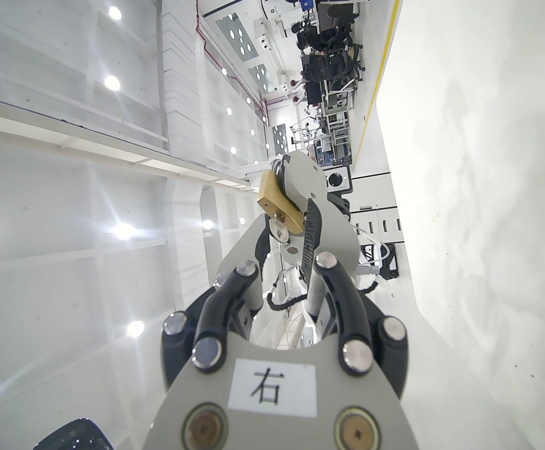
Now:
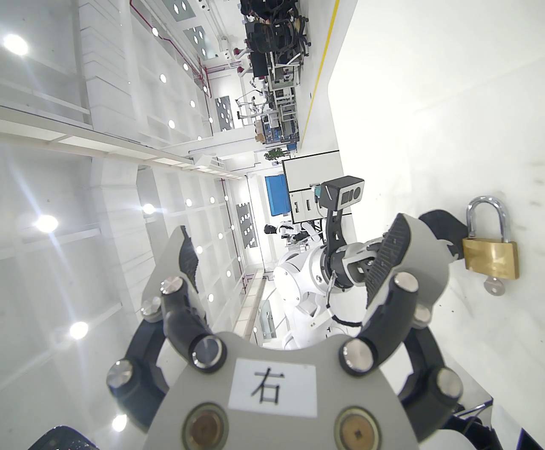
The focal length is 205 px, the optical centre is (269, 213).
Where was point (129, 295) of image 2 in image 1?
[182, 303]
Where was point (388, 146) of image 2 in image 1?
[444, 155]
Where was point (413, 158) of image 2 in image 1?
[474, 165]
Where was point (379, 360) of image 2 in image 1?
on the gripper
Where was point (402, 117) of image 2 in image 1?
[457, 119]
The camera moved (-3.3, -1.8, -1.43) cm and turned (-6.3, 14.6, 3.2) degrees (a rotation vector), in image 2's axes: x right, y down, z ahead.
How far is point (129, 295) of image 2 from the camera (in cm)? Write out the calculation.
In image 1: (182, 303)
Lens distortion: too large to triangulate
Estimated depth ≈ 336.6 cm
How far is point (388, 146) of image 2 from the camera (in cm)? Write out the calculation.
In image 1: (444, 155)
Lens distortion: too large to triangulate
Estimated depth ≈ 36.7 cm
